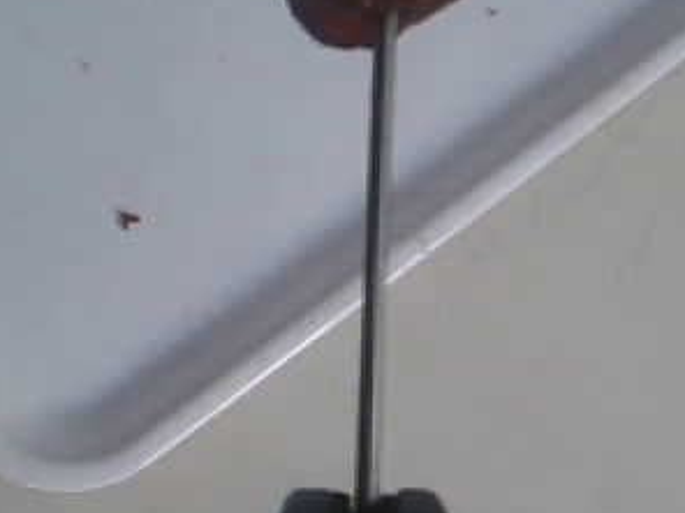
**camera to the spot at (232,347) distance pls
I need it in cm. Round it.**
29

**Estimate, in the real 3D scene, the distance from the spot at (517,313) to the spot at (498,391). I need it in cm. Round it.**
2

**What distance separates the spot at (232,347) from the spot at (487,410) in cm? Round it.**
7

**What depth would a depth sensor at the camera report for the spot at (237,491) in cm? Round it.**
28

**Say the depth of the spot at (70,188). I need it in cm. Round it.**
29

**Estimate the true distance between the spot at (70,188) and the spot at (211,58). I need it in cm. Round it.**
5

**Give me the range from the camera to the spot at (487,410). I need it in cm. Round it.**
29

